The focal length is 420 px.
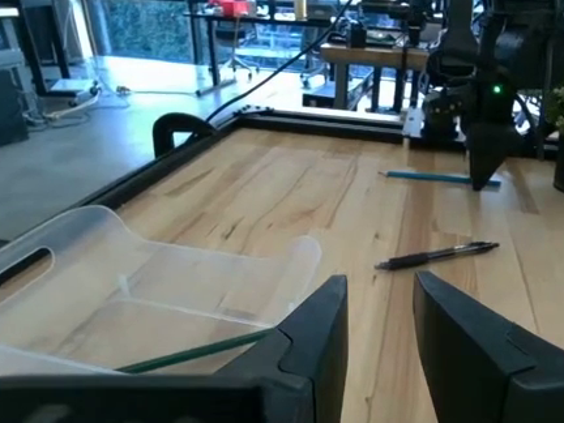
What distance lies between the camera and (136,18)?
4651 millimetres

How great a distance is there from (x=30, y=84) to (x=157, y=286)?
3960mm

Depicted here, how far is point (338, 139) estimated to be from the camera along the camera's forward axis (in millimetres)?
753

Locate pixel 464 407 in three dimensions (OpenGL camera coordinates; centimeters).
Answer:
(3.2, -3.4, -6.9)

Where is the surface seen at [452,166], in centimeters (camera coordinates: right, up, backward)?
(26.7, 7.1, -63.4)

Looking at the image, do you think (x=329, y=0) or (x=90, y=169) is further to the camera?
(x=329, y=0)

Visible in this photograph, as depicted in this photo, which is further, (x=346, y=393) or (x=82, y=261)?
(x=82, y=261)

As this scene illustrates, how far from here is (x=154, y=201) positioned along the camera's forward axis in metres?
0.536

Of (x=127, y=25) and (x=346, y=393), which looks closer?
(x=346, y=393)

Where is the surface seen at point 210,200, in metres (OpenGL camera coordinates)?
(-0.085, 0.013, -0.539)

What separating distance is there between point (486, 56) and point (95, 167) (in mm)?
2823

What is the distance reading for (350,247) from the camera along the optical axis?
17.08 inches

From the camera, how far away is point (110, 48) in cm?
484.3

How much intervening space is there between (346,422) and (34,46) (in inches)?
172.40

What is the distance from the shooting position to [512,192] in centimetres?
54.8

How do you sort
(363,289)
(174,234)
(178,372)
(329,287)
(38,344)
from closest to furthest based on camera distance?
(329,287)
(178,372)
(38,344)
(363,289)
(174,234)

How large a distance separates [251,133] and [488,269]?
19.73 inches

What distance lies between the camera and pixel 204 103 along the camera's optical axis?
13.466 ft

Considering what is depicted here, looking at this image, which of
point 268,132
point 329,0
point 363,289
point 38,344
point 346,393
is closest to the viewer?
point 346,393

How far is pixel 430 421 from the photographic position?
0.820 ft

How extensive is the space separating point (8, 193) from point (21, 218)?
37.5 cm

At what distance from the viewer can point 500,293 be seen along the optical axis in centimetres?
35.6

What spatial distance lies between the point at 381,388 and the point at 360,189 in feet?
1.053
